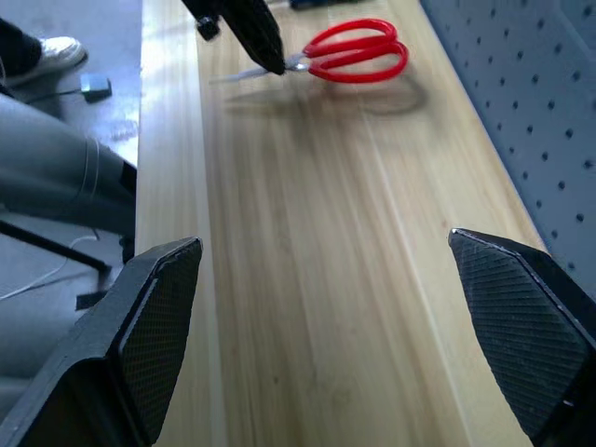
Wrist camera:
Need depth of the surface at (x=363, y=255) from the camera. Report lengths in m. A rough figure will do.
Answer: Approx. 0.26 m.
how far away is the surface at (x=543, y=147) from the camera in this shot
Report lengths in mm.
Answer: Approx. 262 mm.
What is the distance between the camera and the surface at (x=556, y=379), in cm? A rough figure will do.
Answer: Approx. 6 cm.
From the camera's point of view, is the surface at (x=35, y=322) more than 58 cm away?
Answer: Yes.
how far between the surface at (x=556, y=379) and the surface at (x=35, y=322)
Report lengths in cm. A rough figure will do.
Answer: Approx. 114 cm.
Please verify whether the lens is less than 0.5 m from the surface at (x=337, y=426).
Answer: Yes.
